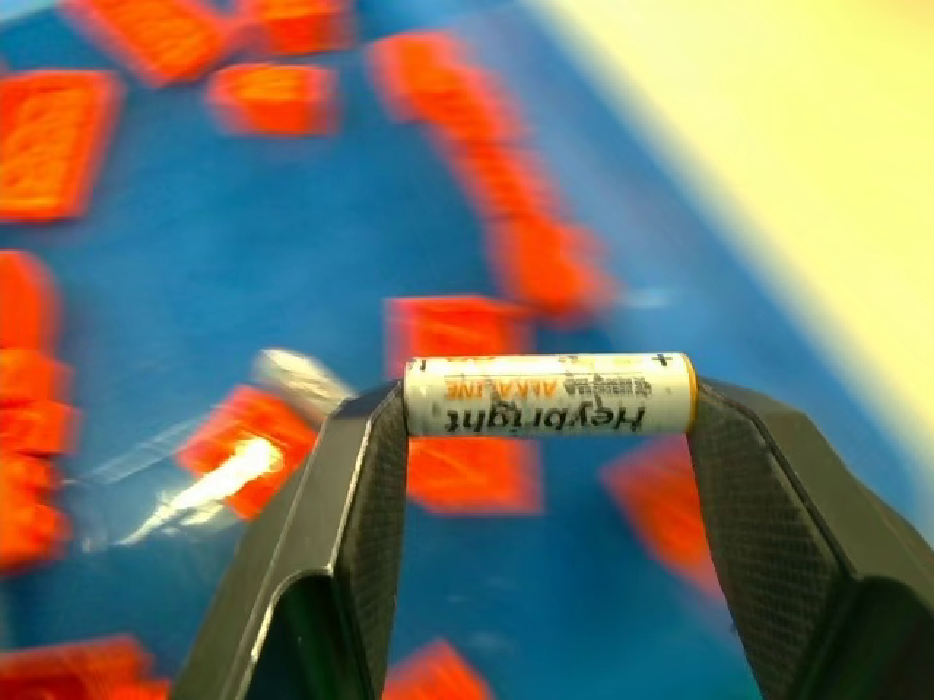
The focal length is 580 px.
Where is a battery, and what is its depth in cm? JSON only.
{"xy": [547, 395], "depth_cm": 9.4}
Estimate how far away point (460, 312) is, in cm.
17.3
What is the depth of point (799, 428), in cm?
7.4
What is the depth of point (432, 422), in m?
0.10
